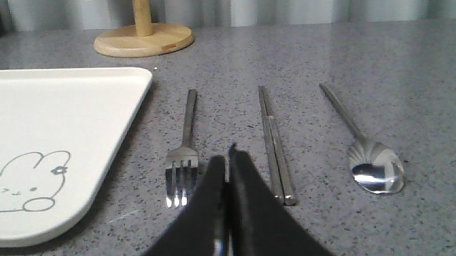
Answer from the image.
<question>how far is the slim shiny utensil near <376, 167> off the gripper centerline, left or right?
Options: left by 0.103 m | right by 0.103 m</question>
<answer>right by 0.103 m</answer>
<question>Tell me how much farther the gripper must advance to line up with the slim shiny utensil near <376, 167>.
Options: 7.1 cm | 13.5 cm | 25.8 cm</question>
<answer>13.5 cm</answer>
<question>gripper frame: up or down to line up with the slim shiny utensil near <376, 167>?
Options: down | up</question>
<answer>down</answer>
